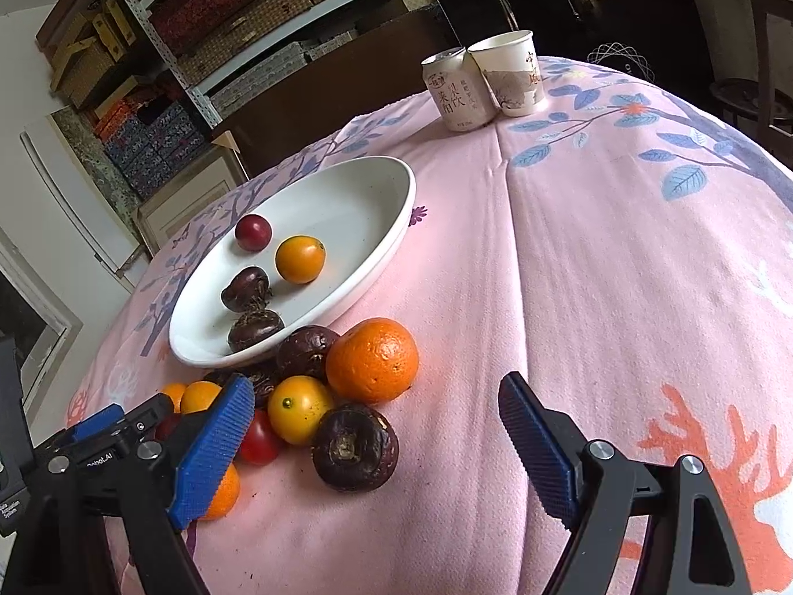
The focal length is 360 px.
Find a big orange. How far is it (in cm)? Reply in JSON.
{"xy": [373, 361], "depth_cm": 15.5}
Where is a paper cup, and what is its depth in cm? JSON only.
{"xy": [508, 63], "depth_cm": 28.3}
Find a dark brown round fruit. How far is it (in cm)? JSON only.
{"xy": [258, 325], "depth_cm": 22.4}
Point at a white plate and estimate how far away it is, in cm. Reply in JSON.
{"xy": [354, 204], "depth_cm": 34.4}
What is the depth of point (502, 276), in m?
0.193
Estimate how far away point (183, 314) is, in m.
0.304
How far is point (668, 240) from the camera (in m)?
0.140
